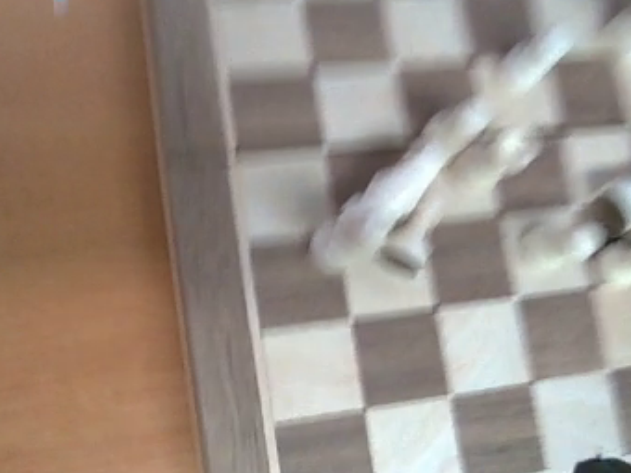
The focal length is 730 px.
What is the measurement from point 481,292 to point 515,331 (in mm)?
18

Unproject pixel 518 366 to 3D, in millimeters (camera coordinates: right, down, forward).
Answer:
(69, 45, 256)

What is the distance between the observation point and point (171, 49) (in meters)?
0.243

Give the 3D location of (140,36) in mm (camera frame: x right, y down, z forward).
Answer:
(-66, -75, 267)

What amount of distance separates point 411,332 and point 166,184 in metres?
0.096

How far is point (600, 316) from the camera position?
0.268 m

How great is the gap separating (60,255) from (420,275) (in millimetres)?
124

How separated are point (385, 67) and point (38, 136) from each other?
126 mm

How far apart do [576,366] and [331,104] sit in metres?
0.126

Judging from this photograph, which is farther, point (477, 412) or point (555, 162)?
point (555, 162)

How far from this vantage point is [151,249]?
0.254 meters

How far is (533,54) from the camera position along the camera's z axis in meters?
0.256

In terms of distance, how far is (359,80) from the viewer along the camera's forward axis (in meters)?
0.259

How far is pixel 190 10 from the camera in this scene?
24.8cm

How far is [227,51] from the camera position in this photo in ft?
0.816

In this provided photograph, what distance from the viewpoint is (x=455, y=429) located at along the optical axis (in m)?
0.246

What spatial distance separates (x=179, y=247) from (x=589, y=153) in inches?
6.15

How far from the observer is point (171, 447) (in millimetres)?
244

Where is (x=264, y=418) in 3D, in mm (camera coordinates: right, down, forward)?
(-16, 58, 230)

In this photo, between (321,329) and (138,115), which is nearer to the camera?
(321,329)
